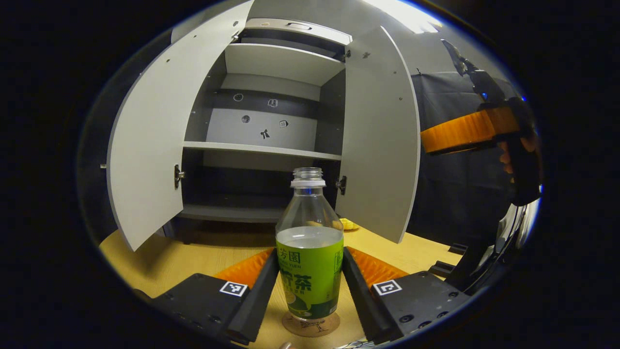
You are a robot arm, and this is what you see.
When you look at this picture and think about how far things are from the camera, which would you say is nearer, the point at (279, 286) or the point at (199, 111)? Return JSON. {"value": "point at (279, 286)"}
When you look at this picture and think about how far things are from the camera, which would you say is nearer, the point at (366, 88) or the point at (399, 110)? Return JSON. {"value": "point at (399, 110)"}
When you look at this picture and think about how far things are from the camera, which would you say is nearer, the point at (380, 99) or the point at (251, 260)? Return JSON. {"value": "point at (251, 260)"}
